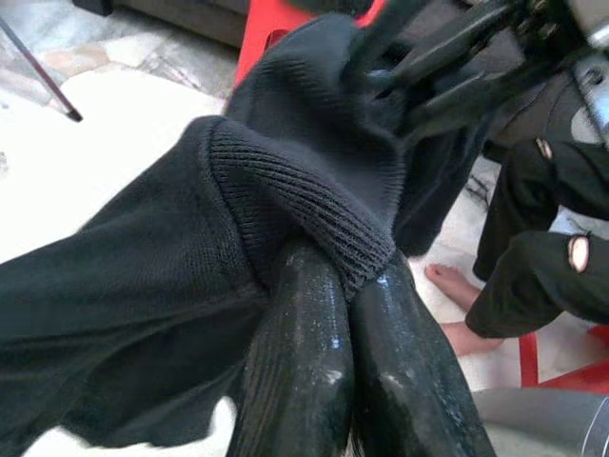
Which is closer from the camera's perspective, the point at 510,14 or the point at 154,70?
the point at 510,14

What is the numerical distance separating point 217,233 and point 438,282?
36.12 inches

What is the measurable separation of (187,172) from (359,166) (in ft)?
0.150

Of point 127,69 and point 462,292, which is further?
point 127,69

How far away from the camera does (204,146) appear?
8.3cm

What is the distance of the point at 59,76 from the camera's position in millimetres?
1025

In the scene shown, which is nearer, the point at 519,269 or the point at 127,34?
the point at 519,269

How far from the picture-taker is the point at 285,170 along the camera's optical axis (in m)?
0.075

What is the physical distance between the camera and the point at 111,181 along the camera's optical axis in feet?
2.911

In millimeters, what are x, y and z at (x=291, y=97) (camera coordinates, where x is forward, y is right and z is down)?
(114, -4, -39)

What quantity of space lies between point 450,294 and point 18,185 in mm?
1016

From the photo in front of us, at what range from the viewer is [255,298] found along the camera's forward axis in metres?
0.093

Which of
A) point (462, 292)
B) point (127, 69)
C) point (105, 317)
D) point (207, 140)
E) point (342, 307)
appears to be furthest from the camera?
point (127, 69)

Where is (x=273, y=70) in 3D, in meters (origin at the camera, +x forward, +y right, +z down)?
(0.116, -0.010, -0.048)

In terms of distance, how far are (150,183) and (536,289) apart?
664 mm

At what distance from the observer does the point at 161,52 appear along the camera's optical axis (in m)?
1.145

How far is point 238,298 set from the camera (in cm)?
9.3

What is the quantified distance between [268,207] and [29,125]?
1100 mm

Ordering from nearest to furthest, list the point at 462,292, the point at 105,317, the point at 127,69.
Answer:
1. the point at 105,317
2. the point at 462,292
3. the point at 127,69

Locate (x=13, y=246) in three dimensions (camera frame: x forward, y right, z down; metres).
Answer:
(0.765, -0.586, 0.033)

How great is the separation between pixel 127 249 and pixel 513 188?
30.75 inches

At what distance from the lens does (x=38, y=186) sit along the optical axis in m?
0.845

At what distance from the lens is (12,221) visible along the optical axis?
791 millimetres
